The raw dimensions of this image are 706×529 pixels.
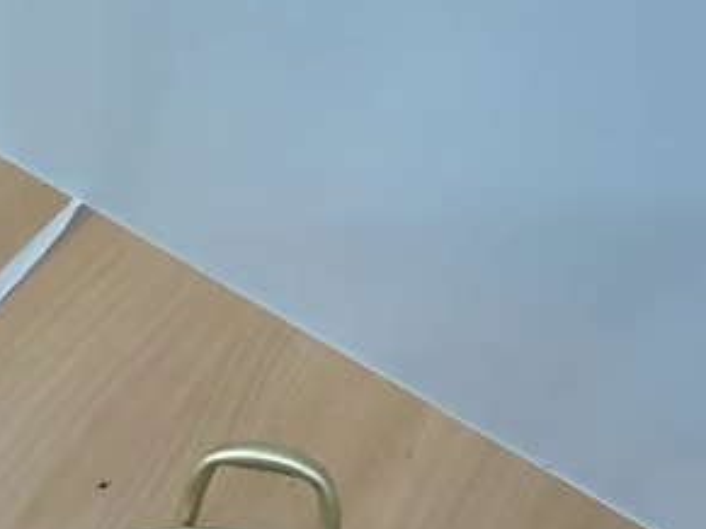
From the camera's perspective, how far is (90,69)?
404 mm

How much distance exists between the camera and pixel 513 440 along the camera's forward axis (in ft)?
1.372

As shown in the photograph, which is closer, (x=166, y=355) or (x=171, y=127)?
(x=171, y=127)

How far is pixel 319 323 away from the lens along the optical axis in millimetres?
440

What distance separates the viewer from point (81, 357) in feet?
1.398

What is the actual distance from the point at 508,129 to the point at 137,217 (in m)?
0.223

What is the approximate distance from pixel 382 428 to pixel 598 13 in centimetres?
21.6

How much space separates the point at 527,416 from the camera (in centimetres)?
40.0

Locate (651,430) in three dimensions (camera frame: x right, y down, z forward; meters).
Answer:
(0.114, 0.064, 0.363)

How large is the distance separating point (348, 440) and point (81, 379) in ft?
0.408

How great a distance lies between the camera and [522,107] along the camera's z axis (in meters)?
0.298

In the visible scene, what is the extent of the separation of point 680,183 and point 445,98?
7.7 cm

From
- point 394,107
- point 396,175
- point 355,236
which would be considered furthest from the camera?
point 355,236

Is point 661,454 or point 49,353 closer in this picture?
point 661,454

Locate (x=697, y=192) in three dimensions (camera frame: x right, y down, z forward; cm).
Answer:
(10.0, -2.0, 28.4)

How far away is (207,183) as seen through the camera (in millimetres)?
414

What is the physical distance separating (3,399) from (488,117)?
24.6 cm

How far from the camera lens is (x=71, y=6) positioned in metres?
0.384

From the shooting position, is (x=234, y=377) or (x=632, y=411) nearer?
(x=632, y=411)

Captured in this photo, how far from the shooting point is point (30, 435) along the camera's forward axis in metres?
0.398

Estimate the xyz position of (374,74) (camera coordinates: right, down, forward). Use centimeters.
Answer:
(0.7, -6.2, 32.1)

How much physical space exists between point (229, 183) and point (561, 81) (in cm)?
16.6

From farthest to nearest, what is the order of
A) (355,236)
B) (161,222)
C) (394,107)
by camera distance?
(161,222) > (355,236) > (394,107)
